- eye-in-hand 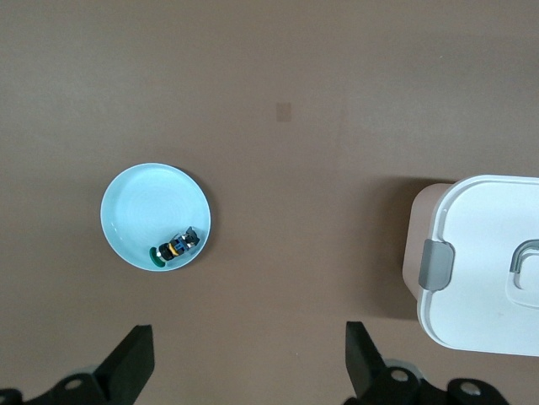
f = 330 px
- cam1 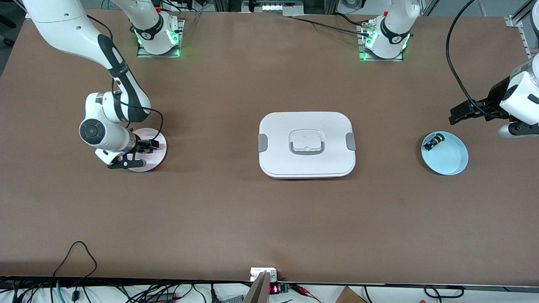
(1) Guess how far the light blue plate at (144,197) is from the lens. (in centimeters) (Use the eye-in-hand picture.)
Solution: Approximately 55.1 centimeters
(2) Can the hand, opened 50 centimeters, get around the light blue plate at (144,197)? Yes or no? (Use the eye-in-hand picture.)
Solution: Yes
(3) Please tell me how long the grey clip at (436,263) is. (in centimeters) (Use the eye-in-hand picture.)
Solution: Approximately 6.7 centimeters
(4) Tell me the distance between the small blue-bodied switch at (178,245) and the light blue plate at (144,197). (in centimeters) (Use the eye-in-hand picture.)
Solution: Approximately 10.4 centimeters
